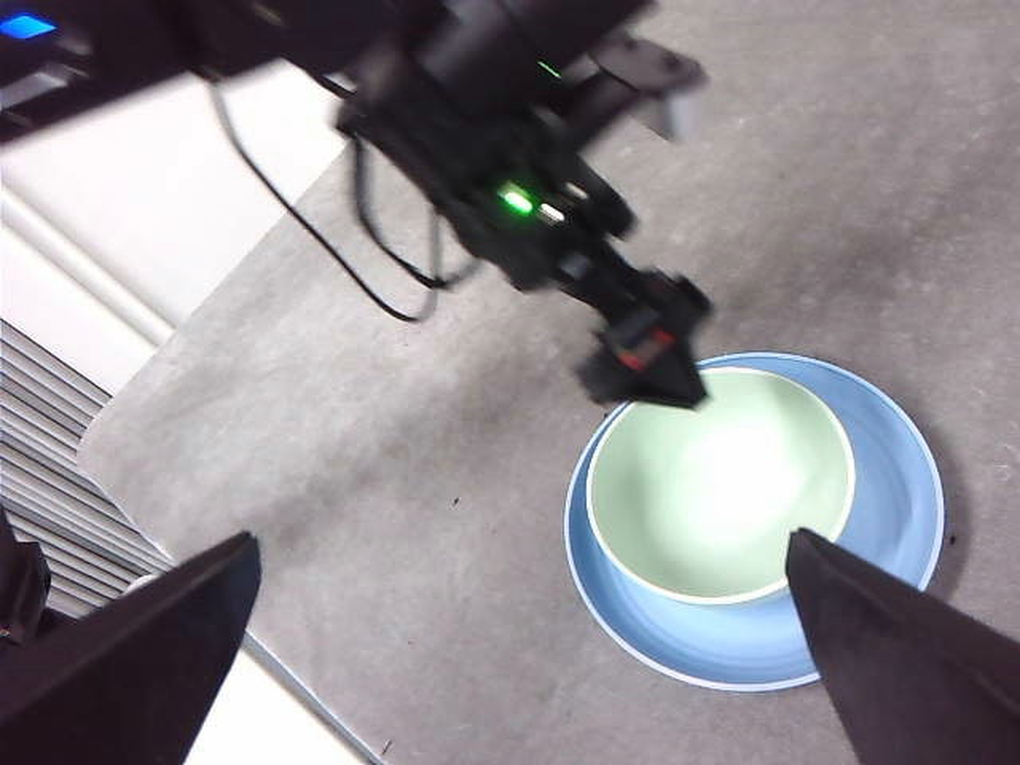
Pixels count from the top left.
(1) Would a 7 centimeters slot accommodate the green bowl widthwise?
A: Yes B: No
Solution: B: No
